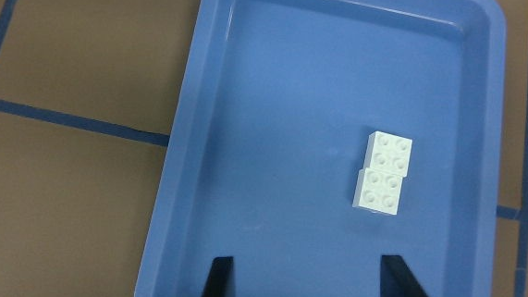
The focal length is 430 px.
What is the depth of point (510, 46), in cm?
44.5
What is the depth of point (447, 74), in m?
0.426
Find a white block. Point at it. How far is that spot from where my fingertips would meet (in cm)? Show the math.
Where the fingertips would meet: at (306, 278), depth: about 16.0 cm
White block: at (388, 151), depth: about 38.1 cm
Forward = object depth - fingertip depth = 38.1 - 16.0 = 22.1 cm
Right of the fingertips: about 9.0 cm
Down from the fingertips: about -3.3 cm
Total distance = sqrt(forward^2 + right^2 + down^2) = sqrt(22.1^2 + 9.0^2 + (-3.3)^2) = 24.1 cm
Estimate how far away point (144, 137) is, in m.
0.377
